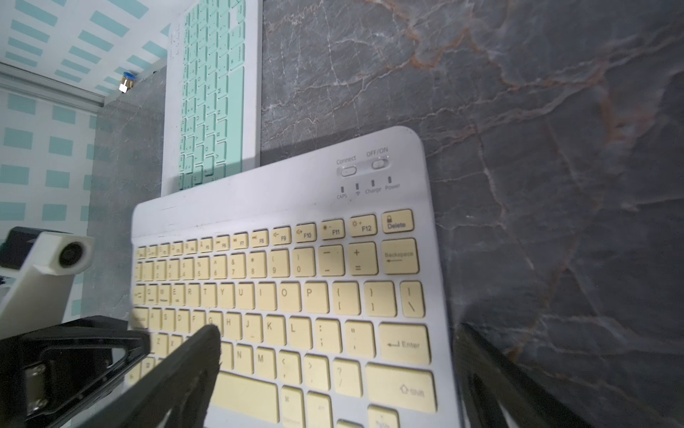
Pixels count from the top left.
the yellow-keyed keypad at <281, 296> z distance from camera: 13.6 cm
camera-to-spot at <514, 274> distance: 9.1 cm
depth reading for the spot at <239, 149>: 18.4 cm
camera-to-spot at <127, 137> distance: 34.5 cm
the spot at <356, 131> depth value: 13.3 cm
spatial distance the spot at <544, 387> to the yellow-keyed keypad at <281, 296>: 11.7 cm
